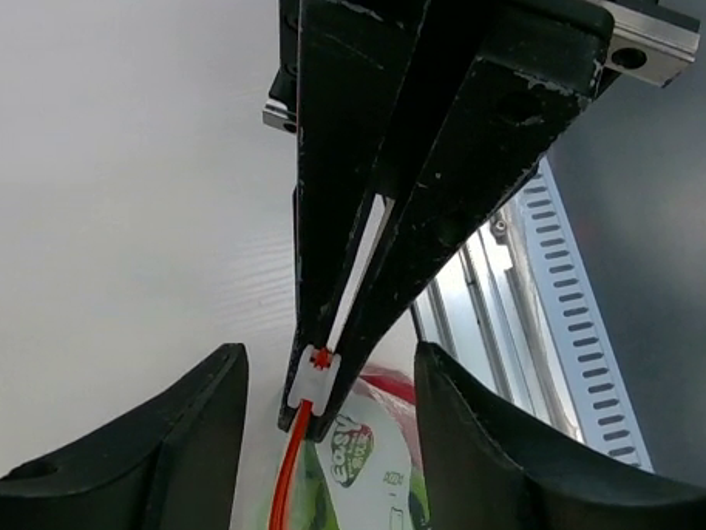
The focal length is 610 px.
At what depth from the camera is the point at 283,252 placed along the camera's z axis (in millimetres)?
440

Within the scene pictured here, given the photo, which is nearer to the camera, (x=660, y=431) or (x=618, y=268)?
(x=660, y=431)

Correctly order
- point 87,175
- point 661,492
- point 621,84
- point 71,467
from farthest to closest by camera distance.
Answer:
point 621,84 > point 87,175 > point 71,467 > point 661,492

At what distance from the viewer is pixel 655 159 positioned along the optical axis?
19.04 inches

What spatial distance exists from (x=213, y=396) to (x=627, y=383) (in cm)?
39.0

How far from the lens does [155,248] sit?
43.5 centimetres

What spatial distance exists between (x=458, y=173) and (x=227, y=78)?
403 mm

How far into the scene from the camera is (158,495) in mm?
75

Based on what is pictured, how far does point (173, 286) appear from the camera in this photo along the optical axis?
42.6 centimetres

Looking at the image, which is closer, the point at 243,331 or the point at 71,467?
the point at 71,467

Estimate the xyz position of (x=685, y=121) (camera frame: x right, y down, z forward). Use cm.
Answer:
(26.4, -11.4, 49.2)

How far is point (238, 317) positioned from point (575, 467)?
364 mm

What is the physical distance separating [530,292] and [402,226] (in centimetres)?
32.8

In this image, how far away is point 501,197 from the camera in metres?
0.125

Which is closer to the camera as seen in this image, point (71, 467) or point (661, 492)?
point (661, 492)

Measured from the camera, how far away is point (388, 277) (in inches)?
5.56

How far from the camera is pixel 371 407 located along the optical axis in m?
0.206

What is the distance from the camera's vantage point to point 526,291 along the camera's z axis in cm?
44.0

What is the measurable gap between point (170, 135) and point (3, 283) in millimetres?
164

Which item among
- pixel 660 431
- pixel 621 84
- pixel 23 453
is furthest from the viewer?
pixel 621 84

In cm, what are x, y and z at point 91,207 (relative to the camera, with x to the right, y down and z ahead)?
(-19.5, -4.3, 44.1)

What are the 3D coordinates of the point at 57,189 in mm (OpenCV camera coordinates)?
(-222, -57, 444)

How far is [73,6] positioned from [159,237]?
22.5 cm
